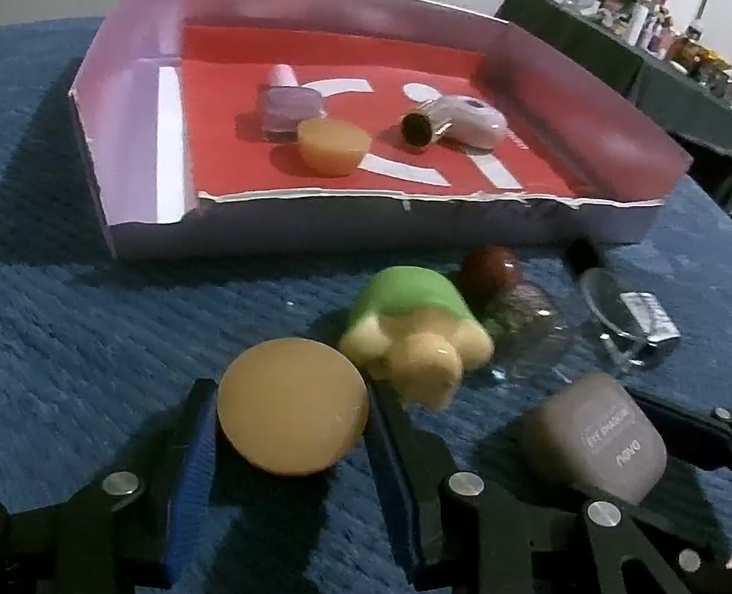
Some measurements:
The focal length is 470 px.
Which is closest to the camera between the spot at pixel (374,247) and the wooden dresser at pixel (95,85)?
not in view

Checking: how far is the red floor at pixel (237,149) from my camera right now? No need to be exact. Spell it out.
twenty-three centimetres

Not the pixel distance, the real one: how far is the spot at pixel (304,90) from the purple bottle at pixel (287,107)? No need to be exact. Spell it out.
two centimetres

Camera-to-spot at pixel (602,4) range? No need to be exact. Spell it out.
one hundred thirty-six centimetres

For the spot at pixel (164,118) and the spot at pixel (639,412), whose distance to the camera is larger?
the spot at pixel (164,118)

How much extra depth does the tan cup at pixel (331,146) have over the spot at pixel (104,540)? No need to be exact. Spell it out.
sixteen centimetres

